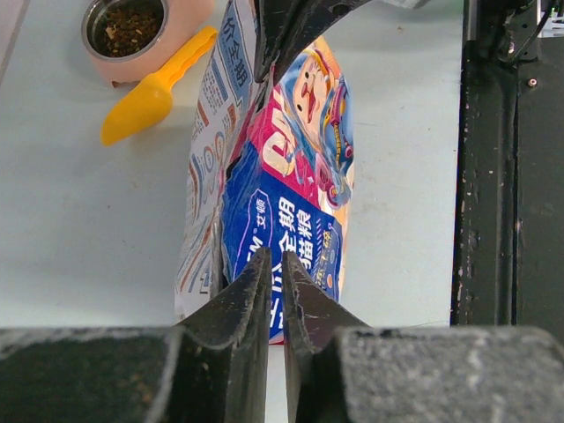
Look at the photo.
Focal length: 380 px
I want to know how far the pink bowl seen at (186,25) is from the camera. I need it in millimetres. Just the number.
549

How far does the spot at (428,289) lie from the point of view of this shot, in millimetres? Just the number.
439

Compare the depth of the yellow scoop seen at (153,88) and the bag seen at (290,176); which is closer to the camera?
bag

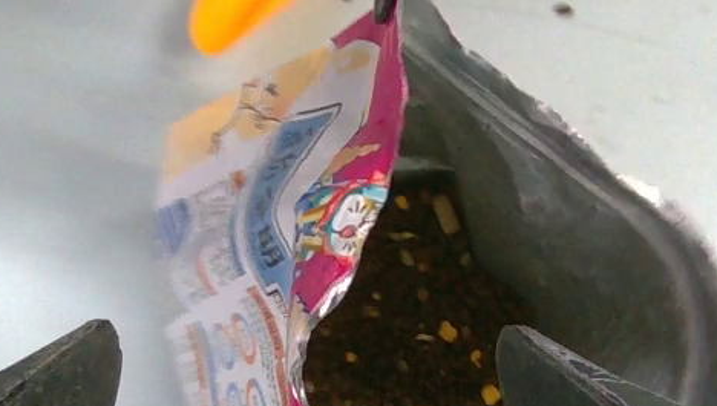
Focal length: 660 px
I want to know how far the spot at (680,196) is from the camera. I need it in millimetres. Just the number.
458

How far does the spot at (100,106) lie from the point of view of this shot, in millimetres? Just the number.
579

Compare the depth of the spot at (340,242) and the spot at (149,66); which is closer to the camera?
spot at (340,242)

